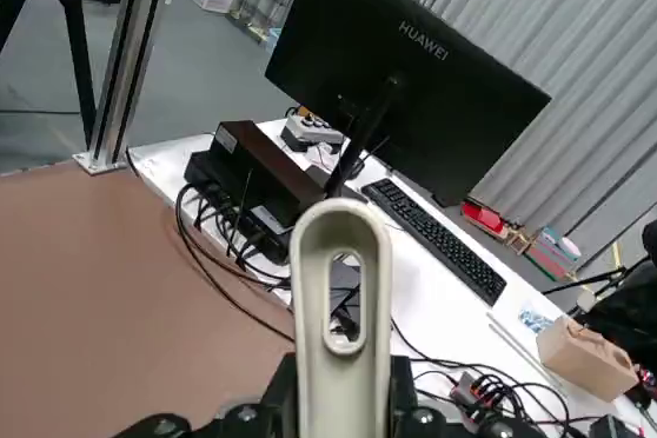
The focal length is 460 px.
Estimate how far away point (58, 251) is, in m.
0.618
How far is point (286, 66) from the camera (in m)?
0.983
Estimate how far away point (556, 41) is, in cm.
316.6
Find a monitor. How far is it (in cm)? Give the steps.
Location: (362, 51)
Endpoints: (292, 7), (499, 156)
Size in pixels = √((499 - 292)² + (156 - 7)²) = 255 px
True size ≈ 51.9 cm
Depth = focal length · true size / size in pixels = 460 · 51.9 / 255 = 93.6 cm
